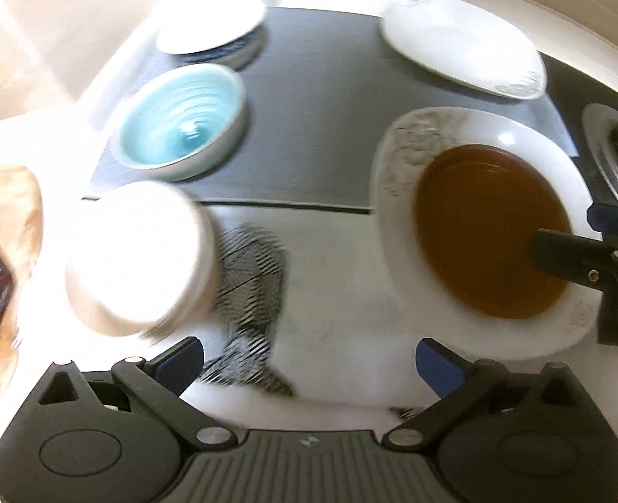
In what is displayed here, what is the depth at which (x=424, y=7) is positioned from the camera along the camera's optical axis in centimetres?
32.3

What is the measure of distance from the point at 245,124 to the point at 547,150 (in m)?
0.290

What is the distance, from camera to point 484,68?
10.98 inches

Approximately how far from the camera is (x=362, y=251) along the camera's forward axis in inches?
8.93

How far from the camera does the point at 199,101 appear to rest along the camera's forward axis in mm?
273

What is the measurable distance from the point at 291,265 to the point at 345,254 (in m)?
0.039

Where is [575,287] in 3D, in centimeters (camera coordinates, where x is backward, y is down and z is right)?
(-19.6, 2.9, 21.9)

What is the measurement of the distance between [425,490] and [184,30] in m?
0.413

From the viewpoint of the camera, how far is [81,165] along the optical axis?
11.09 inches

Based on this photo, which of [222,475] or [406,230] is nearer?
[222,475]

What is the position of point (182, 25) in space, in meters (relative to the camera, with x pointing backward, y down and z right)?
(-0.281, -0.259, -0.146)

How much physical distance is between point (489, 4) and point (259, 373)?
572 mm

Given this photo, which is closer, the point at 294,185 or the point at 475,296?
the point at 475,296

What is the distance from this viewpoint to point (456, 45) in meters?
0.294

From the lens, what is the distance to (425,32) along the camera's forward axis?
304 mm

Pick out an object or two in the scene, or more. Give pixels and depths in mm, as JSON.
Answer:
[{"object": "brown plate", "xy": [487, 228], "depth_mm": 225}, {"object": "light-blue bowl", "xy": [180, 123], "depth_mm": 274}, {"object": "white bowl", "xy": [136, 259], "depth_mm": 230}, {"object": "white square plate", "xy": [487, 123], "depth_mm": 246}, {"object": "patterned cloth", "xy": [250, 276], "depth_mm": 227}, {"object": "grey mat", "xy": [320, 101], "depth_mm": 275}]

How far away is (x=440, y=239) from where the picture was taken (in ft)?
0.735
